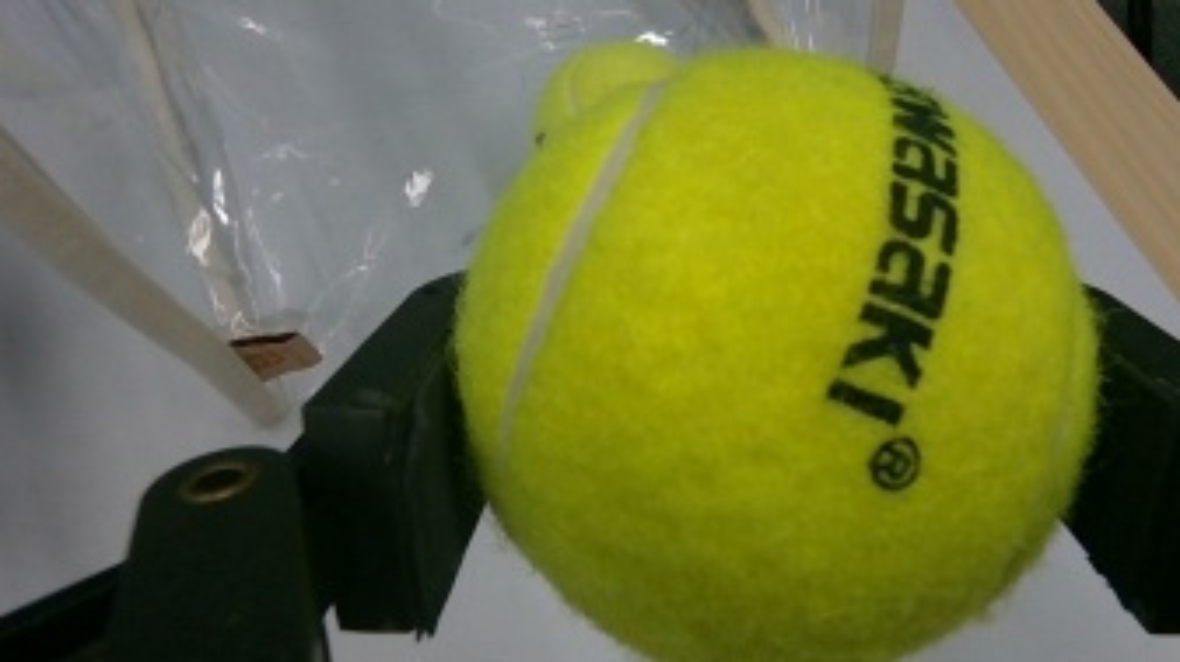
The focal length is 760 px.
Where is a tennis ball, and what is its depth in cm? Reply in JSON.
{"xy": [779, 334], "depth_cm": 6.0}
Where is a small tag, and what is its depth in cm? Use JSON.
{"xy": [274, 352], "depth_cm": 21.5}
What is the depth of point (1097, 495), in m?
0.08
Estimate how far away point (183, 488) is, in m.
0.06
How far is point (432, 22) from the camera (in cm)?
32.8
